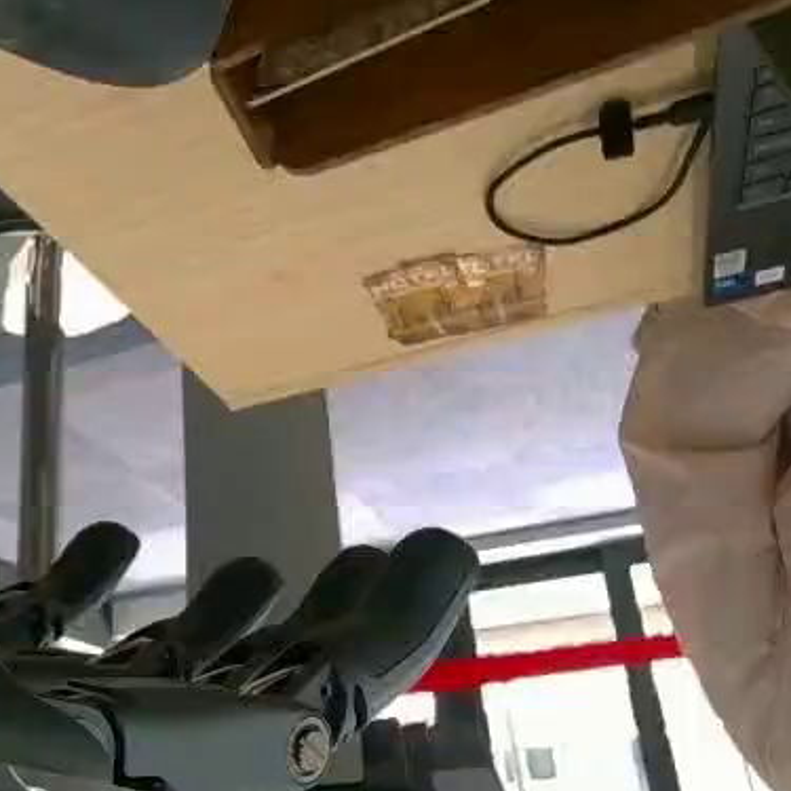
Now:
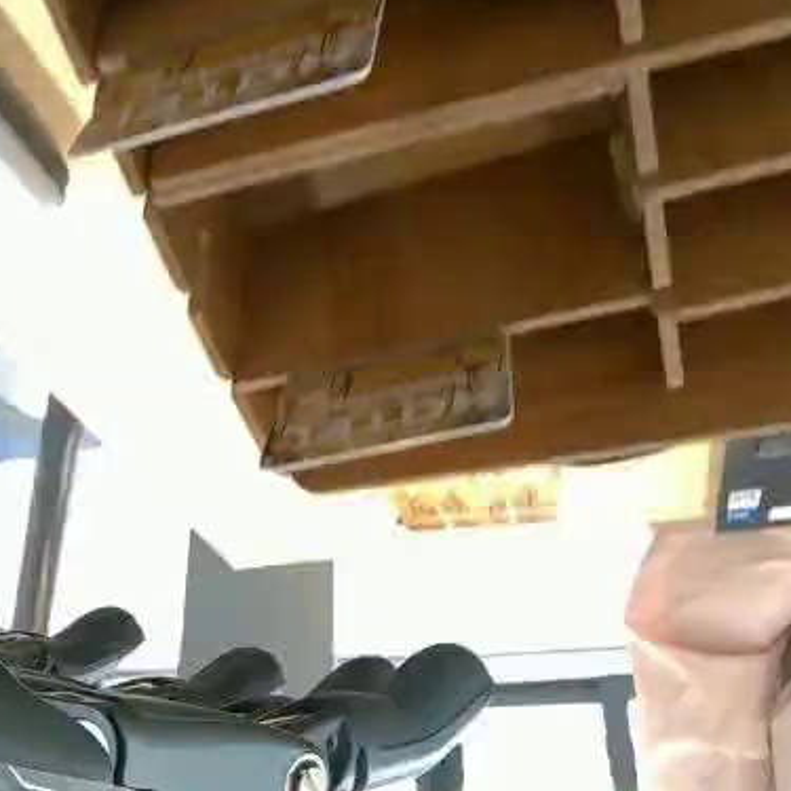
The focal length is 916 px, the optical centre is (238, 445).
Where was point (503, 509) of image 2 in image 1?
[492, 307]
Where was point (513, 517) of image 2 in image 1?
[503, 316]
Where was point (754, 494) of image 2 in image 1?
[738, 256]
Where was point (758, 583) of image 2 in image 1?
[750, 374]
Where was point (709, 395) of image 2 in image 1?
out of view
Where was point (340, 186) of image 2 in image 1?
out of view
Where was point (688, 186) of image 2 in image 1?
out of view
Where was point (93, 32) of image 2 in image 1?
out of view
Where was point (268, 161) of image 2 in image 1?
out of view
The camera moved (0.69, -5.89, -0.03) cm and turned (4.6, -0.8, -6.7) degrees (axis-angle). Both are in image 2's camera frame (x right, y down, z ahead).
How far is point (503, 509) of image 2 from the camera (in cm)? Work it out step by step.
Match in image 1: (492, 307)
Lens distortion: small
With the camera's turn undone = (492, 307) rotated by (-4.6, 0.8, 6.7) degrees = (514, 412)
Parallax in y = 412 - 509 = -97 px
Pixels from centre = 412 - 445 = -33 px
Depth = (focal length * move down - pixels from centre * move ahead) / parallax = (916 * (-5.89) - (-33) * (-0.03)) / (-97) = (-5395.24 - 0.99) / (-97) = -5396.23 / (-97) = 55.6 cm
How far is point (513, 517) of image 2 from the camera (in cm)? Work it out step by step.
Match in image 1: (503, 316)
Lens distortion: small
With the camera's turn undone = (503, 316) rotated by (-4.6, 0.8, 6.7) degrees = (524, 422)
Parallax in y = 422 - 517 = -95 px
Pixels from centre = 422 - 445 = -23 px
Depth = (focal length * move down - pixels from centre * move ahead) / parallax = (916 * (-5.89) - (-23) * (-0.03)) / (-95) = (-5395.24 - 0.69) / (-95) = -5395.93 / (-95) = 56.8 cm
